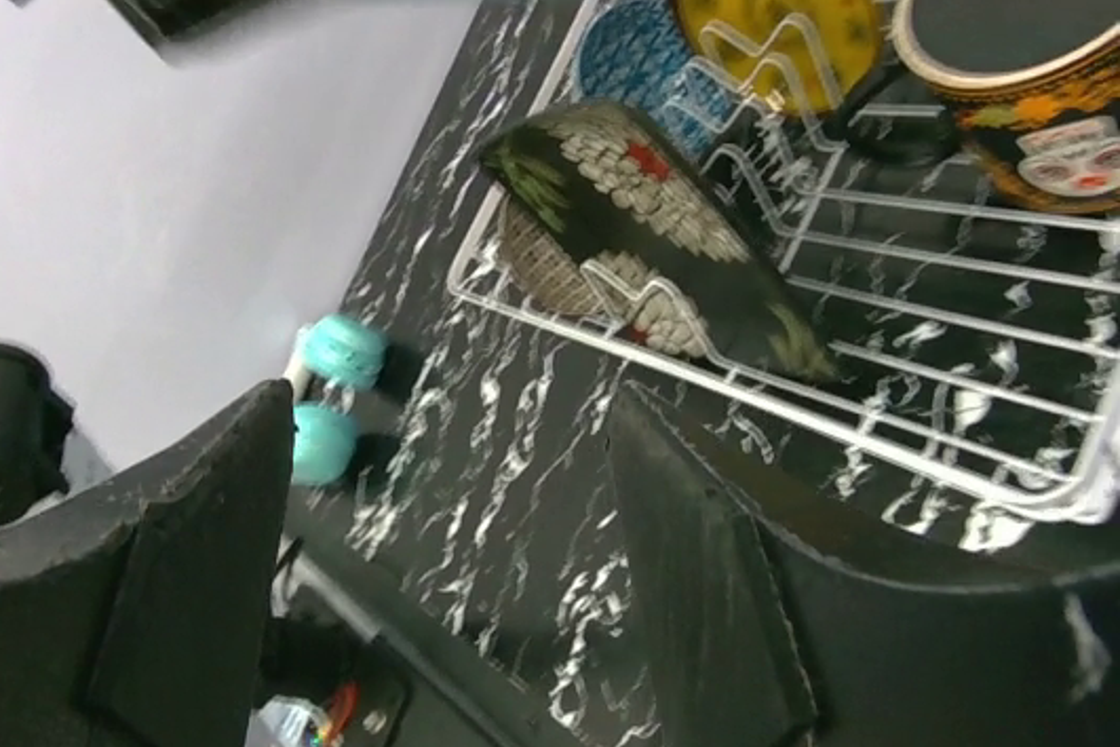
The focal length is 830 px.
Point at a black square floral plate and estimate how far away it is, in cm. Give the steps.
Pixel: (593, 171)
Opposite edges: (543, 112), (757, 368)
Apparent span = sqrt((757 - 543)**2 + (368 - 112)**2) = 334 px
True span ~ 19.3 cm
Depth = focal length * true span / apparent span = 830 * 19.3 / 334 = 48.0 cm
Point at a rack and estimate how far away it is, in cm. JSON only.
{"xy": [912, 262], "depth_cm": 46.2}
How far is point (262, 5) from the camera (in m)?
0.238
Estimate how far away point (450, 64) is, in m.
1.023
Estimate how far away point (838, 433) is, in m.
0.424
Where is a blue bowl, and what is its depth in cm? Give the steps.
Pixel: (635, 51)
Opposite edges: (588, 32), (732, 111)
Apparent span = sqrt((732 - 588)**2 + (111 - 32)**2) = 164 px
True span ~ 12.1 cm
Depth = focal length * true span / apparent span = 830 * 12.1 / 164 = 61.2 cm
